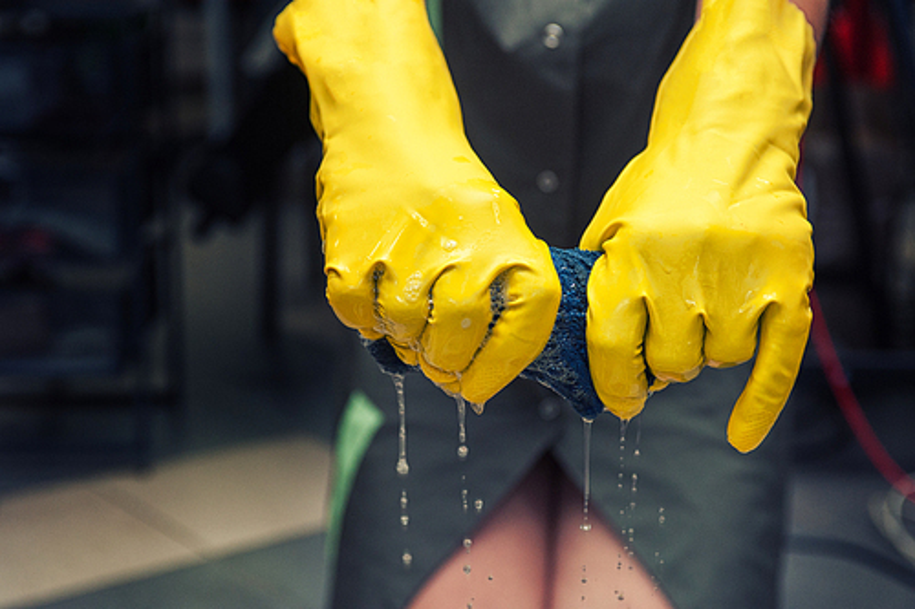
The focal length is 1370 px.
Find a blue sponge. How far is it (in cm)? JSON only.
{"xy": [559, 344], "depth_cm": 59.4}
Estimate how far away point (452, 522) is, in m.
0.761
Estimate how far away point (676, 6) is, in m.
0.761
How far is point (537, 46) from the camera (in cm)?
75.2
